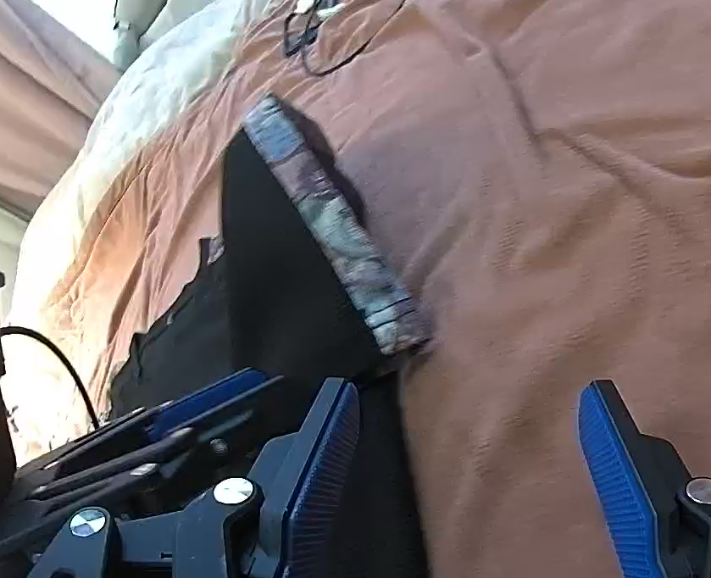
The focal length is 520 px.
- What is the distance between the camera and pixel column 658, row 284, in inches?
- Estimated at 7.2 inches.
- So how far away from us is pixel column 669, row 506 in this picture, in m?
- Around 0.066 meters.
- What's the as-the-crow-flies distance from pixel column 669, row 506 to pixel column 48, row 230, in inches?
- 60.5 inches
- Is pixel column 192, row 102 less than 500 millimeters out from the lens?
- no
